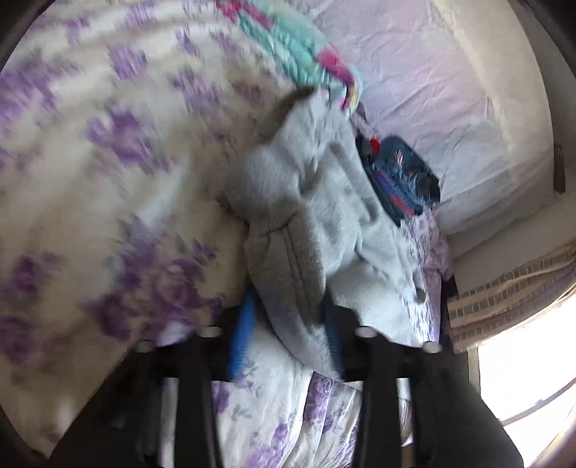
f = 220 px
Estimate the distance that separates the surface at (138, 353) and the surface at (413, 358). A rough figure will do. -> 4 inches
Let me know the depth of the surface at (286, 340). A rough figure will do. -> 5 inches
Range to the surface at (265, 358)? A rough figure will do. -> 4 inches
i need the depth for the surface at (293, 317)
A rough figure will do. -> 4 inches
